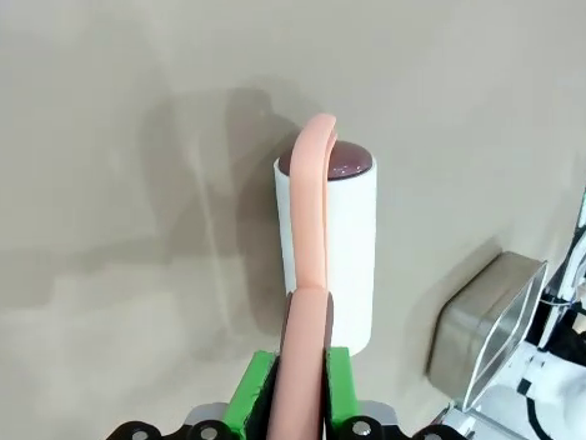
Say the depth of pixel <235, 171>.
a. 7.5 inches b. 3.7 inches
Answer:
a. 7.5 inches
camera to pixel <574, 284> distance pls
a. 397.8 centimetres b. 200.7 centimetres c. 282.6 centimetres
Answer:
b. 200.7 centimetres
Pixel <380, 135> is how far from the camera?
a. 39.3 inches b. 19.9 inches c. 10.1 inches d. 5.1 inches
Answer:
c. 10.1 inches
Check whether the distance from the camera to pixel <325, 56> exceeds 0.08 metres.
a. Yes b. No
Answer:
a. Yes
